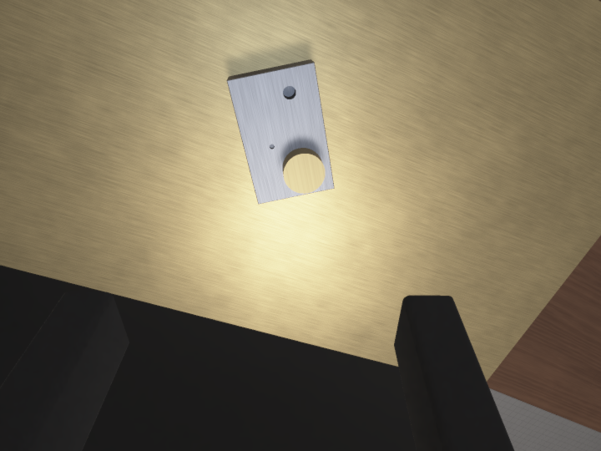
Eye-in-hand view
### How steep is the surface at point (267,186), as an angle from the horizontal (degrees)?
0

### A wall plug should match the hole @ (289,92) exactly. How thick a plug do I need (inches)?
0.4

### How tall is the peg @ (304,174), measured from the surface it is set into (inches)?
0.6

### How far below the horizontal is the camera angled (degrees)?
63

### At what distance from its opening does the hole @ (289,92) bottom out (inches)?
0.5

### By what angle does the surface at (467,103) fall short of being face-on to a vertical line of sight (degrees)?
0

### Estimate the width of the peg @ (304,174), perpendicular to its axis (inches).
1.3

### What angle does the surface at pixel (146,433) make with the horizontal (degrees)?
90

